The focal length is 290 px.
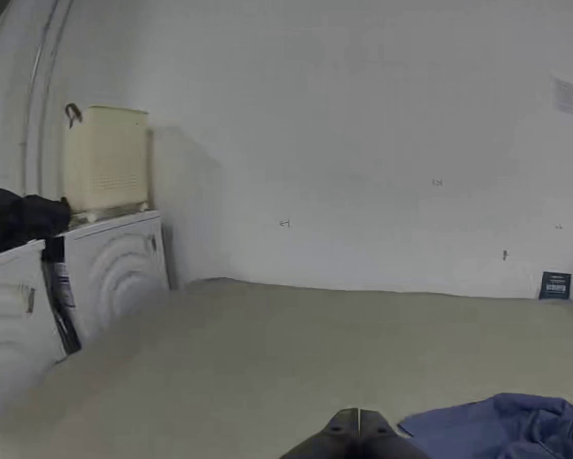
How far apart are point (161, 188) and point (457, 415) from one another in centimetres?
156.9

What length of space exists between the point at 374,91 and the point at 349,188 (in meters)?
0.43

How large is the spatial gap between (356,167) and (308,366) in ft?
2.73

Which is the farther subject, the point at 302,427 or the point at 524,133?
the point at 524,133

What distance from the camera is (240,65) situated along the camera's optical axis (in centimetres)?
126.9

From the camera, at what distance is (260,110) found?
126.8 centimetres

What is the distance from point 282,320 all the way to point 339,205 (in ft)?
1.81

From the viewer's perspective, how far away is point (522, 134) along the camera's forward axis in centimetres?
93.0

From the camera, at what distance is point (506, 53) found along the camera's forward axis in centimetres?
90.2

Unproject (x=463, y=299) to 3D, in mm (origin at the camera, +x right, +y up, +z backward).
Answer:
(706, -265, -989)

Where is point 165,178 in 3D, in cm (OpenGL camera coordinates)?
(-63.3, 28.1, -146.8)

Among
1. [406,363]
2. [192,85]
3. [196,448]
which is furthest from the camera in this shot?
[192,85]

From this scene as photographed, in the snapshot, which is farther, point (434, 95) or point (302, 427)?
point (434, 95)

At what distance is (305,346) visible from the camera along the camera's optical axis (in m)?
0.71

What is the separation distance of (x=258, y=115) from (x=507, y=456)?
1.40 meters

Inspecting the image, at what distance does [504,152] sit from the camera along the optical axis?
96.8 centimetres

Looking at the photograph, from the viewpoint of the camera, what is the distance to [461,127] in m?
1.02

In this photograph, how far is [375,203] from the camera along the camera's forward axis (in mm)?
1165

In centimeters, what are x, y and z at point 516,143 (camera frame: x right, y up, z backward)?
(92.3, 42.5, -94.5)

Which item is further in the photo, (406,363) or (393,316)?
(393,316)

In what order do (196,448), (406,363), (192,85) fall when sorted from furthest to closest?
(192,85) → (406,363) → (196,448)

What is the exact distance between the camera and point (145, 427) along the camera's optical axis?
1.432ft

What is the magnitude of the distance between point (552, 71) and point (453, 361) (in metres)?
1.37
